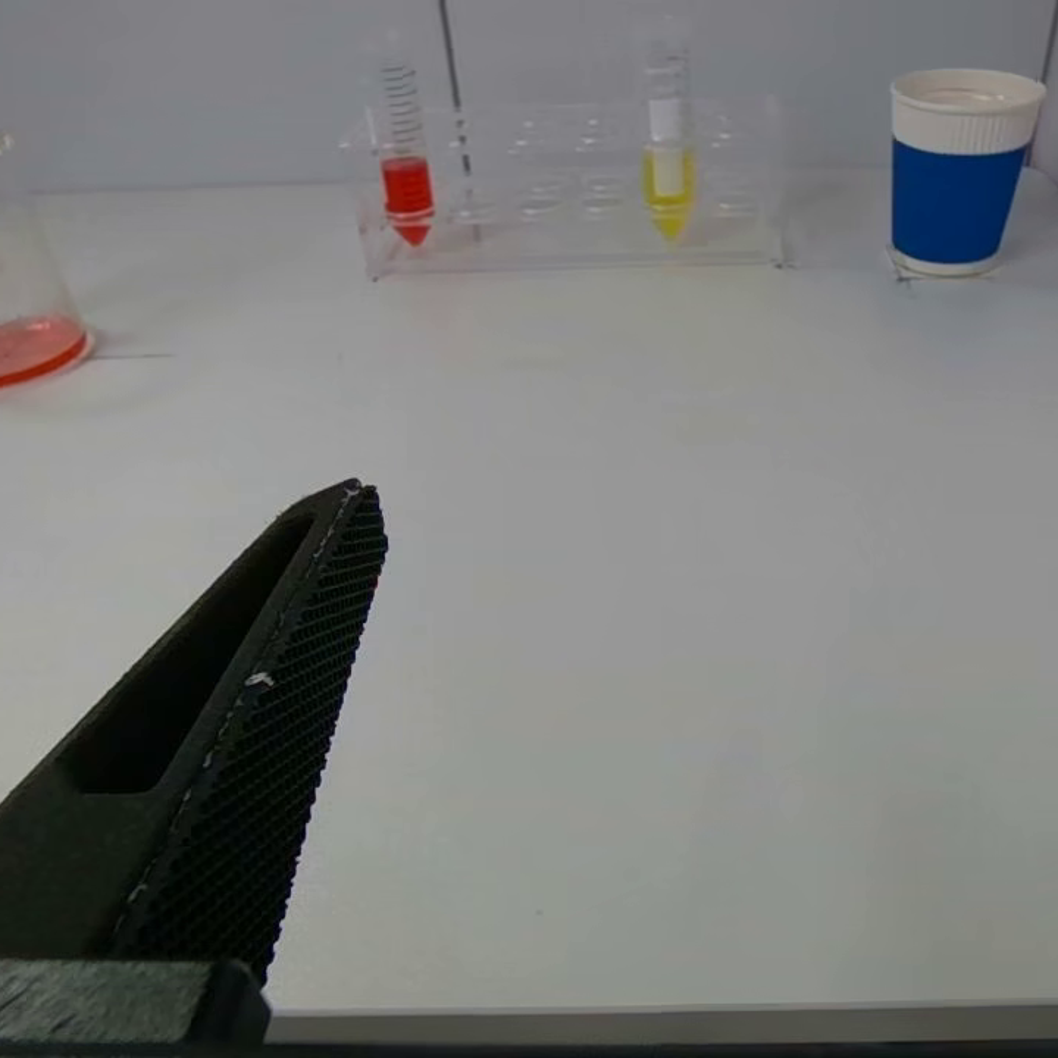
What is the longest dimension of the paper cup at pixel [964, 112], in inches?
Around 4.3 inches.
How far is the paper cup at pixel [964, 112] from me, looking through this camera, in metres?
Around 0.459 metres.
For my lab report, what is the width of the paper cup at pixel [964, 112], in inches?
Around 2.4 inches.
